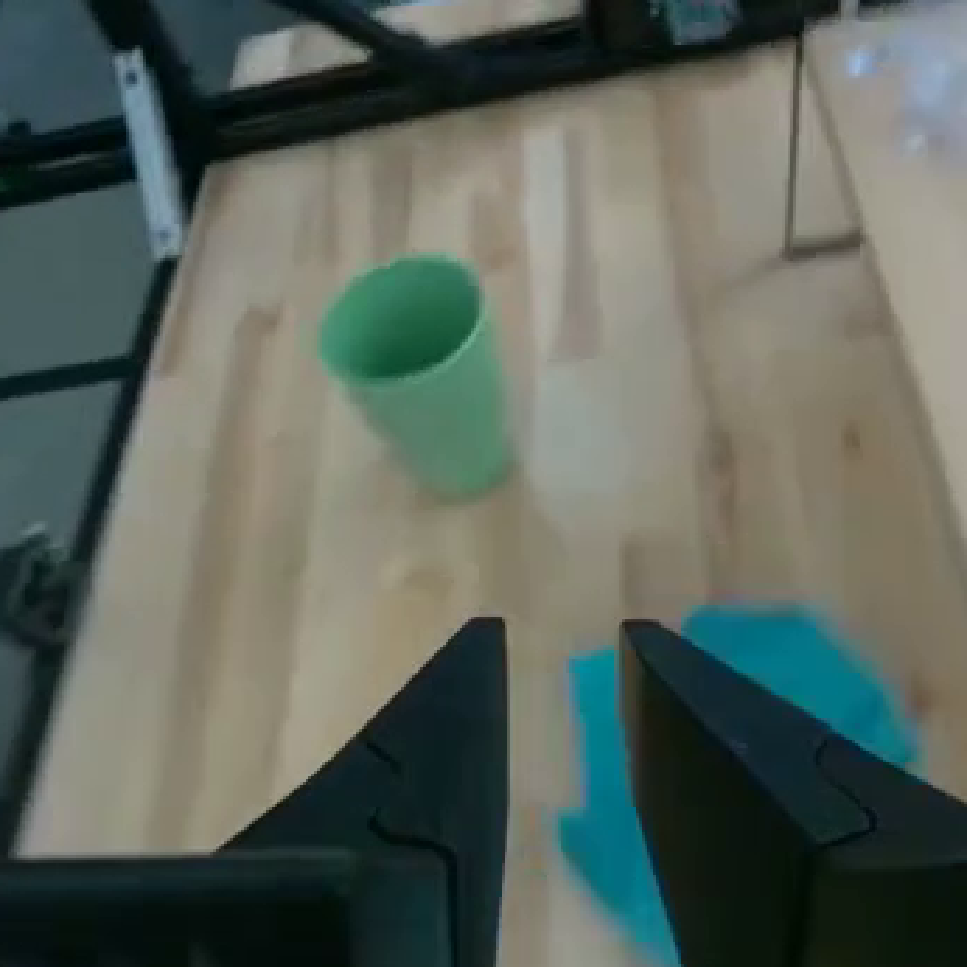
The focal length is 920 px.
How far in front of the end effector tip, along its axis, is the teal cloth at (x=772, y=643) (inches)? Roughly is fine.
10
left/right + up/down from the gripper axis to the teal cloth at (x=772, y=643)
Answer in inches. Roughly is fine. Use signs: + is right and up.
4, -5
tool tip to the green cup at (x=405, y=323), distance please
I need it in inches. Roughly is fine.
15
